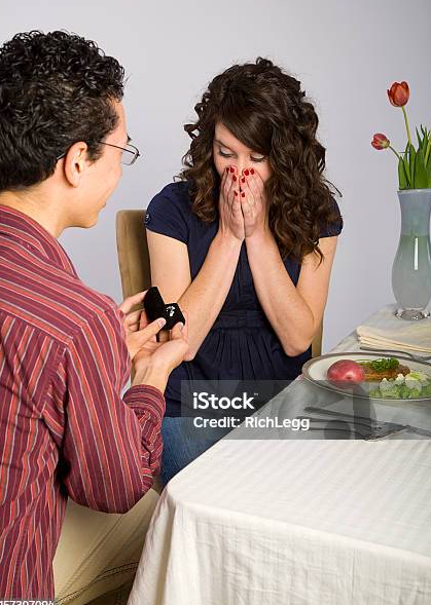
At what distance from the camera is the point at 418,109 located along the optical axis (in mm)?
3521

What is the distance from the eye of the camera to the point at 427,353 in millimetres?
1493

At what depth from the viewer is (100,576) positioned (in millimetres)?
1199

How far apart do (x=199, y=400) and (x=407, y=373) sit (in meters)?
0.65

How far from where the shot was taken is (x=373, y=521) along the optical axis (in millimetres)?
834

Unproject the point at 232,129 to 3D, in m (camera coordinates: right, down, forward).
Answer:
(0.04, -0.39, 1.72)

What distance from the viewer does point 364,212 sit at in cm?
355

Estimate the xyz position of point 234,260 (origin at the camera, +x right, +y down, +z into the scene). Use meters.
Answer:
(0.04, -0.10, 1.79)

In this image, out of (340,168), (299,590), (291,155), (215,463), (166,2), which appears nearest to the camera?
(299,590)

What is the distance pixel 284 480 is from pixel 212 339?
89 centimetres

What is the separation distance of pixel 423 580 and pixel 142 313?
0.69 metres

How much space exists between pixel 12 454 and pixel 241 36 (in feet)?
8.44

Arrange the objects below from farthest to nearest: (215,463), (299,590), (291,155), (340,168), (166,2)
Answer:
(340,168) → (166,2) → (291,155) → (215,463) → (299,590)

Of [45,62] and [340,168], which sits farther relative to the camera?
[340,168]

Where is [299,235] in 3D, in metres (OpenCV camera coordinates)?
(0.20, -0.16, 1.80)

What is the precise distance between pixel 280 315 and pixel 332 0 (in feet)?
6.77

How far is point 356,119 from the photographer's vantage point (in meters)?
3.44

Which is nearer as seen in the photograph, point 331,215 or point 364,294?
point 331,215

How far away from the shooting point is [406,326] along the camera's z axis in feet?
5.63

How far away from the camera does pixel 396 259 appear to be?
180 centimetres

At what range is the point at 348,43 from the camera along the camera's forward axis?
337 cm

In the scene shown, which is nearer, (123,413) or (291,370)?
(123,413)

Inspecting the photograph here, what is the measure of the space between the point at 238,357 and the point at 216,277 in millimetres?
197
